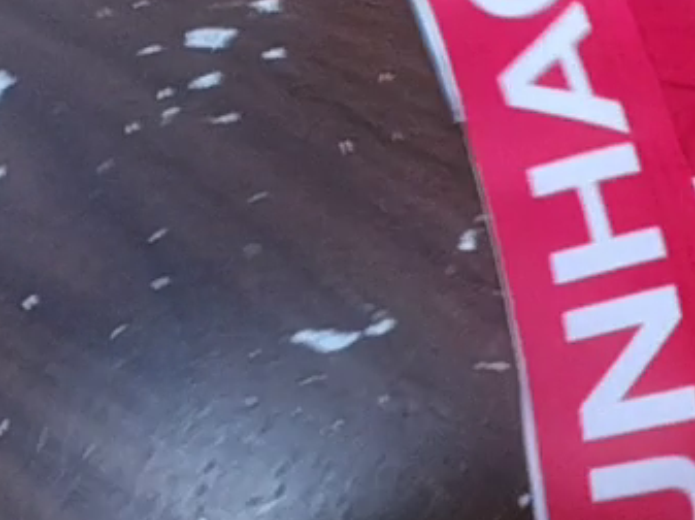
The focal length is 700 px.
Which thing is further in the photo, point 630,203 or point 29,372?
point 29,372

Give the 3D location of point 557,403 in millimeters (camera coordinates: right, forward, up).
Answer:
(34, 108, -23)

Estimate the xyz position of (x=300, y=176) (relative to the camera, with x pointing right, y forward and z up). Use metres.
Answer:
(-0.009, 0.129, 0.015)

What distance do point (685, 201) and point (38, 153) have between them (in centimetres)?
13.3

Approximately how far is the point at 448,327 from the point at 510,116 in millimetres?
37

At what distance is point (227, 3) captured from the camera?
0.458 feet

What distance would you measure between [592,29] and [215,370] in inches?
3.61

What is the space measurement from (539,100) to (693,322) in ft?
0.147

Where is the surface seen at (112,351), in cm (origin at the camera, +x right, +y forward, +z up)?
(-4.7, 13.4, -1.8)

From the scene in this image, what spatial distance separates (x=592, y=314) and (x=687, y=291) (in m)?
0.016

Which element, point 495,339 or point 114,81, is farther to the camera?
point 114,81

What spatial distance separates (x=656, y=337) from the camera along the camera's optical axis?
10.4 centimetres

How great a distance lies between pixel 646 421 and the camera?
0.336 ft

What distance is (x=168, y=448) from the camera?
12.7 cm

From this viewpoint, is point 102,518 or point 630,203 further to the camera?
point 102,518

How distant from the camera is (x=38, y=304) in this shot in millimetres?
141

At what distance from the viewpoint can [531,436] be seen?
0.110 meters

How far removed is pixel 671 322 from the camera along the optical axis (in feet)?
0.340

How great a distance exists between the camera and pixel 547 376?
0.109m

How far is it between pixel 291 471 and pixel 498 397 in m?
0.039

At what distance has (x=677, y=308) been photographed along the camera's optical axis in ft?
0.339
